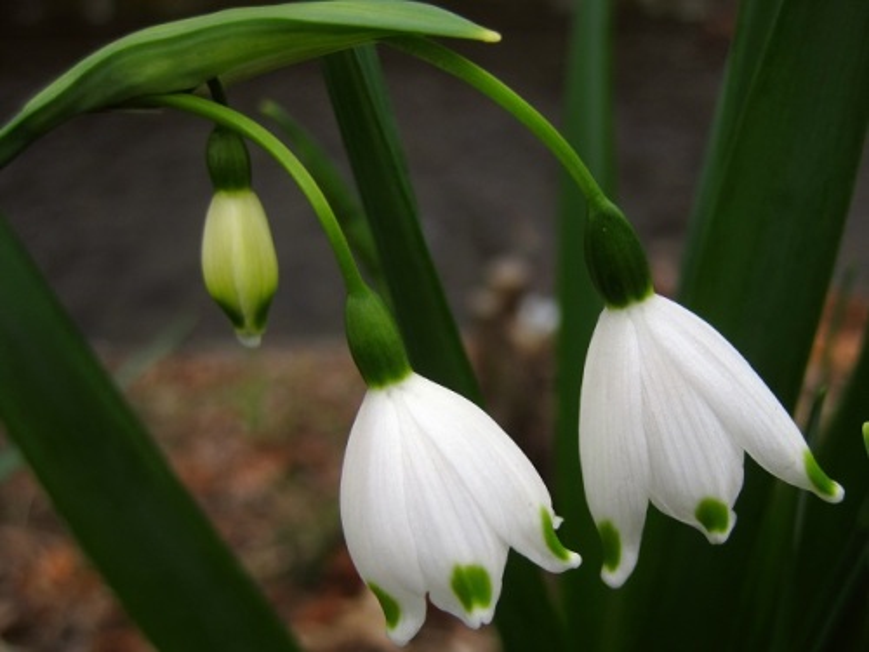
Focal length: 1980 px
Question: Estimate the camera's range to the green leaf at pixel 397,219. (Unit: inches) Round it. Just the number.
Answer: 5

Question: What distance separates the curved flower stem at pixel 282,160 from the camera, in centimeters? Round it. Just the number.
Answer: 12

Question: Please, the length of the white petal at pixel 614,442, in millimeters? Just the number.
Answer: 16

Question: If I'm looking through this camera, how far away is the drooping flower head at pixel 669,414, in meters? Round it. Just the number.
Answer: 0.12

